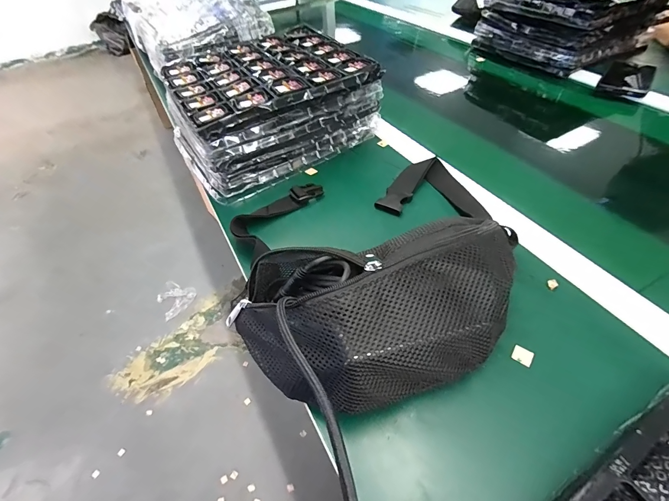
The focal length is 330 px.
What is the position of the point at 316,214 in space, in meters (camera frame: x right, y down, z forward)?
(-0.025, -0.051, 0.471)

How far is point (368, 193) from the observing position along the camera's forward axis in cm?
48.6

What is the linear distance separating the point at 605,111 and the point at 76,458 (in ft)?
4.942

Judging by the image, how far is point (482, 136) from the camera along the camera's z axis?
4.032 feet

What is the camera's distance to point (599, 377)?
11.52 inches

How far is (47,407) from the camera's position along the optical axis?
3.485 feet

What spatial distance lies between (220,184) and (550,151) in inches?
41.69

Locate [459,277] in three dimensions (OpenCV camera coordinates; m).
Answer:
(0.100, 0.022, 0.268)

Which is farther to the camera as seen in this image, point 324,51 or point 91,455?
point 91,455

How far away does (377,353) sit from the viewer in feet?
0.799

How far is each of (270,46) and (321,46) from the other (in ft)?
0.287

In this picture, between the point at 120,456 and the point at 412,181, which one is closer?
the point at 412,181

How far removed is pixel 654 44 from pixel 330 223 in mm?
882

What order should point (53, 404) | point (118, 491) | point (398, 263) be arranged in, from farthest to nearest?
point (53, 404), point (118, 491), point (398, 263)

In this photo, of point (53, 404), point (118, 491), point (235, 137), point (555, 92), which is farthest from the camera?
point (53, 404)

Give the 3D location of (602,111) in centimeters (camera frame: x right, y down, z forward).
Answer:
(52.7, -27.4, 65.7)

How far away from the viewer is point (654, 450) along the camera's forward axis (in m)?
0.237

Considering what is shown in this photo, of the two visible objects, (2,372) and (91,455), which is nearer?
(91,455)

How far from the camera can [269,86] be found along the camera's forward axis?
46.4cm

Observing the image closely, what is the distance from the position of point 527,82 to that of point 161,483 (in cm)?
130.3

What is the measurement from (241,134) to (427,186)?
262mm

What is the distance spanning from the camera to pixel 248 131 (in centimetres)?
44.3

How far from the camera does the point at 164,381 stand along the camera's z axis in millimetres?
1029
